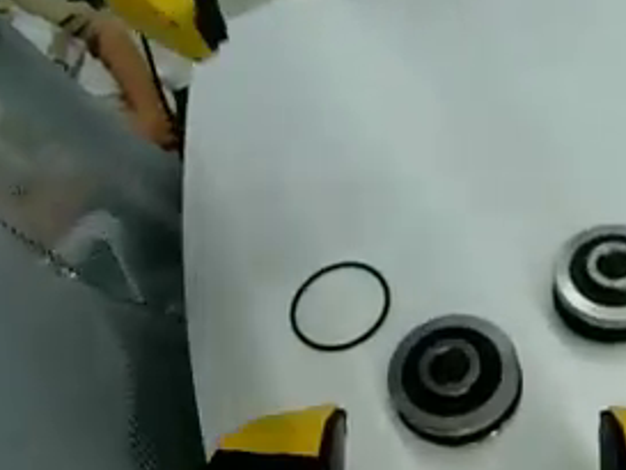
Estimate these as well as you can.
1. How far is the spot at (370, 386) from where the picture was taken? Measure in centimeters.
Roughly 16.9 cm from the viewpoint.
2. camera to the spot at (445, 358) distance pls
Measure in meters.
Roughly 0.143 m from the viewpoint.
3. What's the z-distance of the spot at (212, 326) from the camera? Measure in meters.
That's 0.220 m.
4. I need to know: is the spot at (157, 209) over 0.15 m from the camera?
yep
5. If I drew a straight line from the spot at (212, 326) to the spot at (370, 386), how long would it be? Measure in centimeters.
That's roughly 8.4 cm.
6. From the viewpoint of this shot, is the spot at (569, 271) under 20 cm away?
yep
